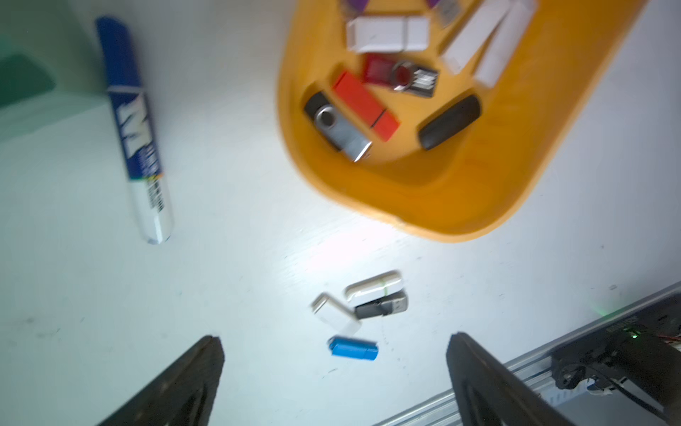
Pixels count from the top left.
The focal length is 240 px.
Give me the direct distance from the spot at pixel (374, 85) to the spot at pixel (472, 165). (Unit: centimetres) A rough figure will do. Don't use digits.

Ten centimetres

Give me the direct distance from the spot at pixel (87, 134) to the spot at pixel (355, 404). (Unit: centimetres) A rough figure will do. Don't use digits.

Thirty-six centimetres

Give me the direct distance from the spot at pixel (430, 271) to the spot at pixel (576, 382). (Unit: centimetres) A rough figure will do. Don't use digits.

Thirty-one centimetres

Which lies at the greater depth: the spot at pixel (472, 165) or the spot at pixel (430, 271)?

The spot at pixel (430, 271)

How far away does the spot at pixel (355, 404) sit from the point where this was shot in centimetres? A rough figure will do. Don't use digits.

Twenty-nine centimetres

